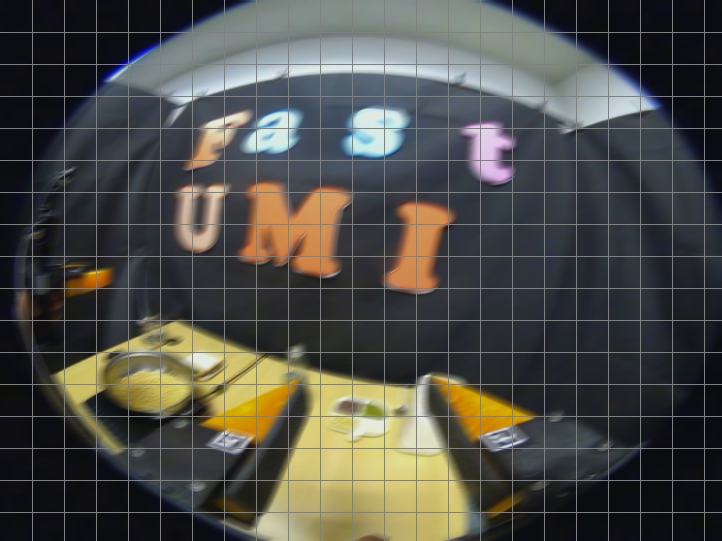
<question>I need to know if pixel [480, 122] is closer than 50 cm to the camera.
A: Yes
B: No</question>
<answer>B</answer>
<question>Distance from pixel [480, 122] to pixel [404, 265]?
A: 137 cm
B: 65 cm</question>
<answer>B</answer>
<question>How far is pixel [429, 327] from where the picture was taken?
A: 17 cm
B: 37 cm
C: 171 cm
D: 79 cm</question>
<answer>D</answer>
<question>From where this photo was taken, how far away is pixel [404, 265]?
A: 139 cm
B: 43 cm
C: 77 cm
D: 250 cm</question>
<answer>C</answer>
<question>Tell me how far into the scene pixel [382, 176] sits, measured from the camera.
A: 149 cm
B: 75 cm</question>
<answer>B</answer>
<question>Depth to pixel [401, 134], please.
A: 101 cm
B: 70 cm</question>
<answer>B</answer>
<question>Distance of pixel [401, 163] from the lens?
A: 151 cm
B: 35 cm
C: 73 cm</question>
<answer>C</answer>
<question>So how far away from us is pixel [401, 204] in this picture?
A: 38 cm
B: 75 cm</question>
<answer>B</answer>
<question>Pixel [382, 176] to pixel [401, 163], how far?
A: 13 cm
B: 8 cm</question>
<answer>B</answer>
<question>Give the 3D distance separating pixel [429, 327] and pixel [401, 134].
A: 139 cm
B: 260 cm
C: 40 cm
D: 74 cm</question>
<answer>D</answer>
